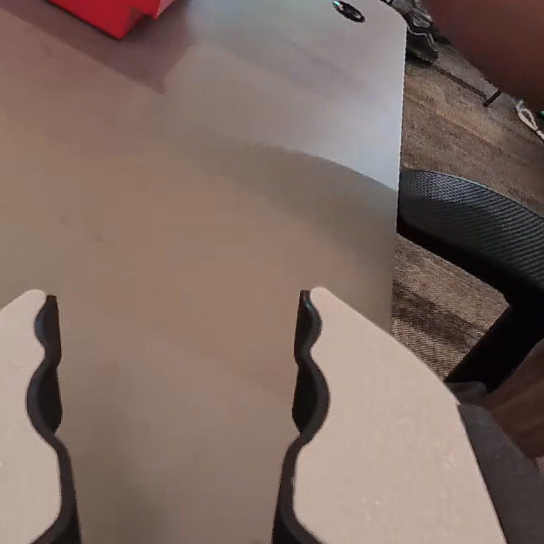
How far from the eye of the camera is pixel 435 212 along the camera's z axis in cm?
40.3

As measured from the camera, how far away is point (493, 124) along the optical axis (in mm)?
2645

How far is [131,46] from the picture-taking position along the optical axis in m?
0.367

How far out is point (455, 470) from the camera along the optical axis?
81 millimetres

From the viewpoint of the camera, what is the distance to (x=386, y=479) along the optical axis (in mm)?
78
